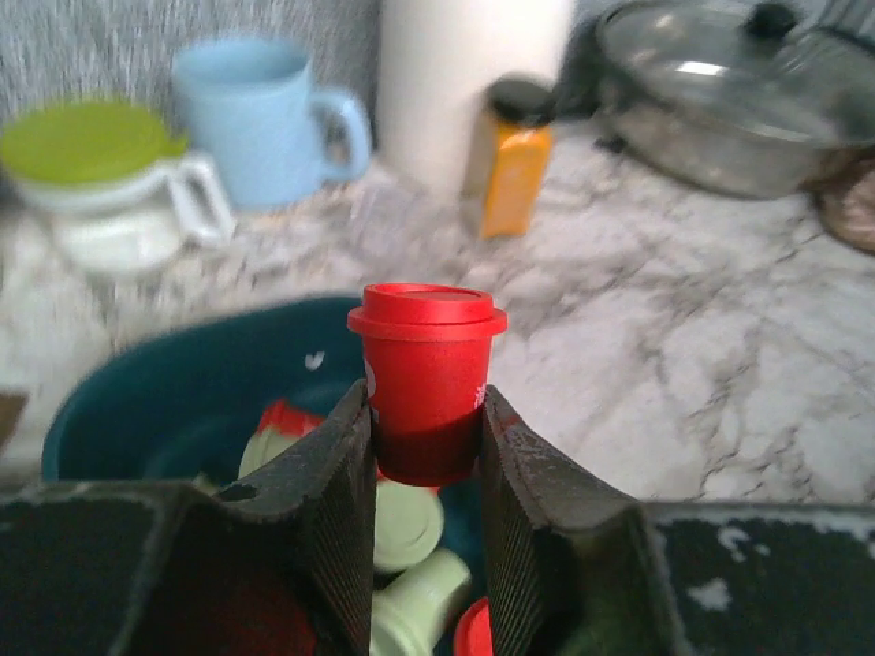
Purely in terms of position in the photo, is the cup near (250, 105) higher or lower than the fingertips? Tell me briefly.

In the photo, the cup near (250, 105) appears higher than the fingertips.

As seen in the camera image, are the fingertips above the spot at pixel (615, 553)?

Yes.

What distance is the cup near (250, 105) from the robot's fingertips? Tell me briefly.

Distance from the fingertips to the cup near (250, 105): 25.9 cm.

